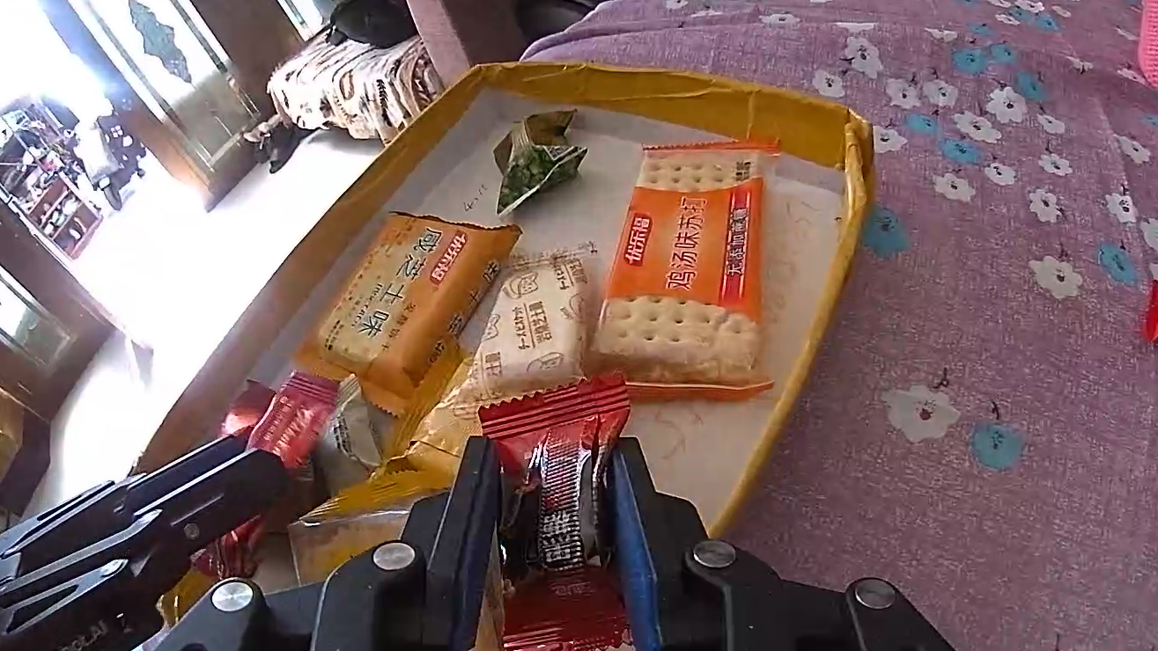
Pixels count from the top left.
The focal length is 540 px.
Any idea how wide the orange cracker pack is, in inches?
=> 2.2
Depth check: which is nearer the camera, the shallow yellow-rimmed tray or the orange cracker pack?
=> orange cracker pack
